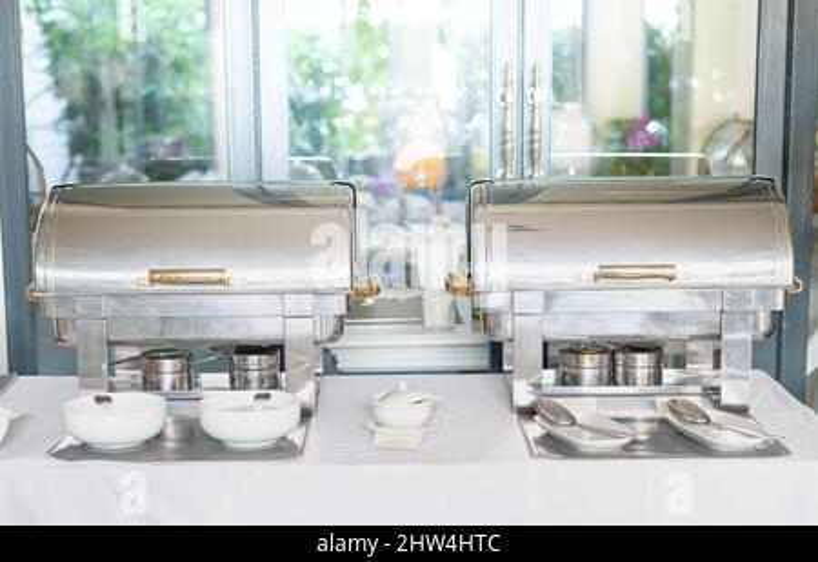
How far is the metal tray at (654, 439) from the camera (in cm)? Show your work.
Edges: (524, 437), (783, 444)
Actual size across the line of sight ≈ 35.5 cm
Apparent size = sqrt((783 - 524)^2 + (444 - 437)^2) = 259 px
Focal length ≈ 1120 px
Distance from the camera = focal length * actual size / apparent size = 1120 * 35.5 / 259 = 153.5 cm
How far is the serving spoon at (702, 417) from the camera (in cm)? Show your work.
Edges: (665, 405), (777, 437)
Actual size across the line of sight ≈ 16.9 cm
Apparent size = sqrt((777 - 665)^2 + (437 - 405)^2) = 116 px
Distance from the camera = focal length * actual size / apparent size = 1120 * 16.9 / 116 = 163.2 cm
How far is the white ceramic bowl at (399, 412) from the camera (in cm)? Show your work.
Edges: (371, 410), (433, 410)
Actual size across the line of sight ≈ 9.1 cm
Apparent size = 433 - 371 = 62 px
Distance from the camera = focal length * actual size / apparent size = 1120 * 9.1 / 62 = 164.4 cm
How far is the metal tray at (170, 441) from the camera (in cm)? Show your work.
Edges: (58, 440), (305, 440)
Actual size across the line of sight ≈ 34.0 cm
Apparent size = 305 - 58 = 247 px
Distance from the camera = focal length * actual size / apparent size = 1120 * 34.0 / 247 = 154.2 cm
